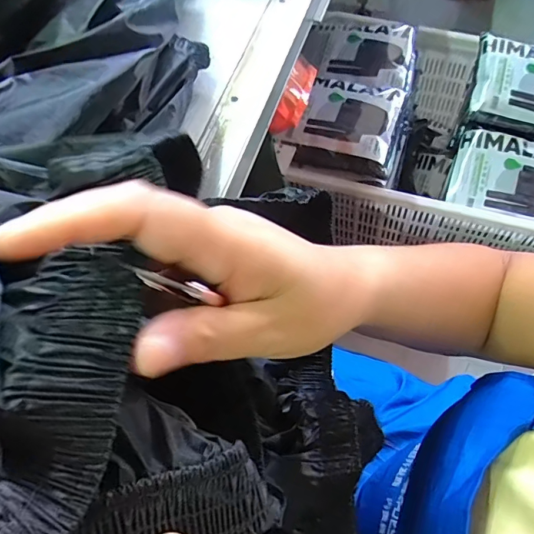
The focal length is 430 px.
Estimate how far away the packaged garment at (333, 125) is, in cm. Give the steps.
Endpoints: (276, 135), (395, 164)
Real span ~ 29.6 cm
Span in the image = sqrt((395 - 276)**2 + (164 - 135)**2) = 122 px
Depth = focal length * real span / span in the image = 430 * 29.6 / 122 = 104.3 cm
